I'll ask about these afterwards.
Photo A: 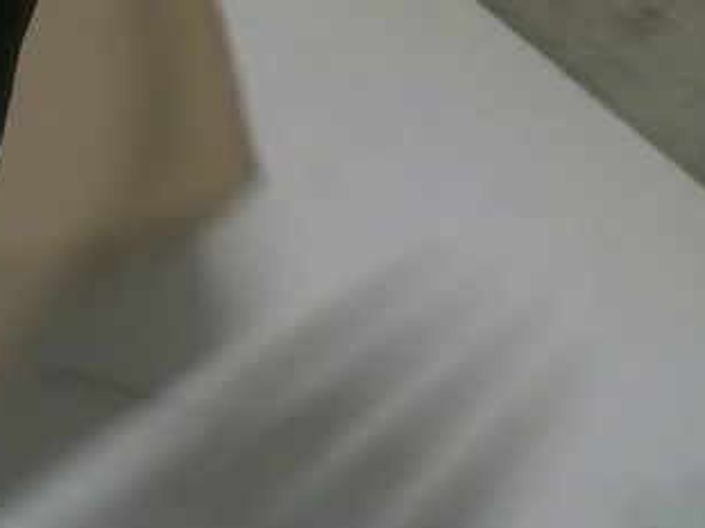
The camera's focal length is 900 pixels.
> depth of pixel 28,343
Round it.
About 27 centimeters.
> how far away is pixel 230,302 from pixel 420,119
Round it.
About 21 centimeters.
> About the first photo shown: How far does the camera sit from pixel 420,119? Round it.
About 50 centimeters.
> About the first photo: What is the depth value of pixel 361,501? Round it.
About 29 centimeters.
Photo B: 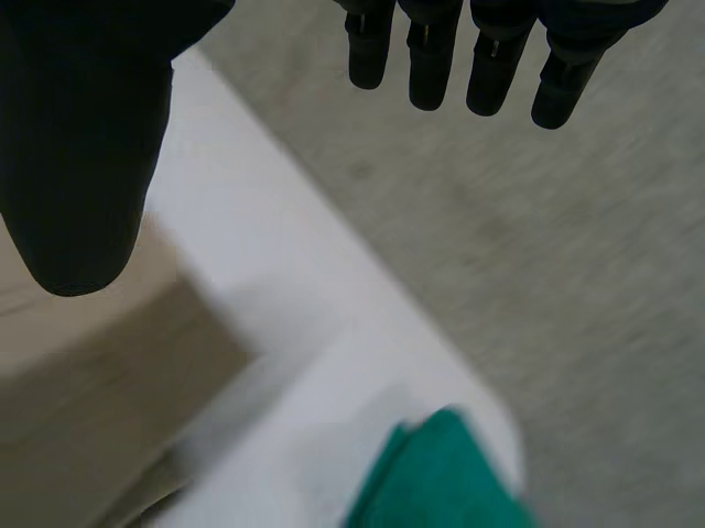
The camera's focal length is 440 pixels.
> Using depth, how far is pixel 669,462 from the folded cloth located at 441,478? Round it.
About 50 centimeters.
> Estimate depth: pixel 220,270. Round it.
About 36 centimeters.
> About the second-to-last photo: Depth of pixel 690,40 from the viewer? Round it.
About 63 centimeters.
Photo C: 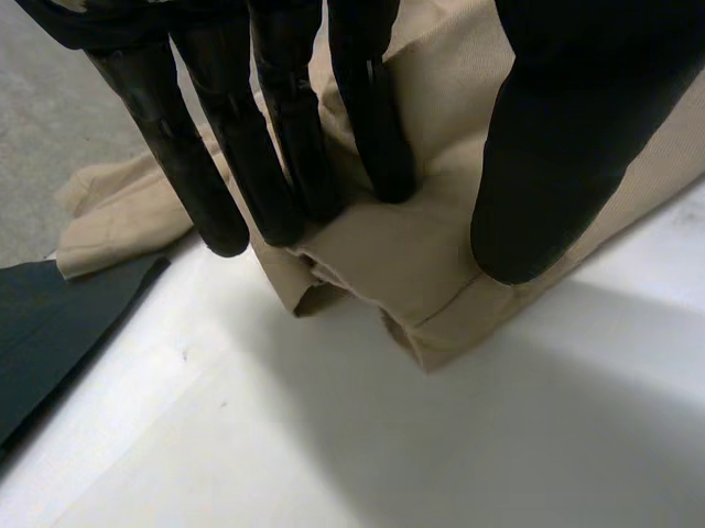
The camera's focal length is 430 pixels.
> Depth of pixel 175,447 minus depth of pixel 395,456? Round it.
About 3 centimeters.
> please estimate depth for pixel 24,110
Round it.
About 54 centimeters.
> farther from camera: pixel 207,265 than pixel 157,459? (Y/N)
Y.
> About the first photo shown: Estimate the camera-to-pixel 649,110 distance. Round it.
About 66 centimeters.
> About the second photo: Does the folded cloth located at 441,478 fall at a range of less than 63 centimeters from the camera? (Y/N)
Y.
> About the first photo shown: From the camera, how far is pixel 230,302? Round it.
About 32 centimeters.
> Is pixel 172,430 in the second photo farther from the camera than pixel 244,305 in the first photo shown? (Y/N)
N.
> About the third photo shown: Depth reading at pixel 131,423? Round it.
About 18 centimeters.
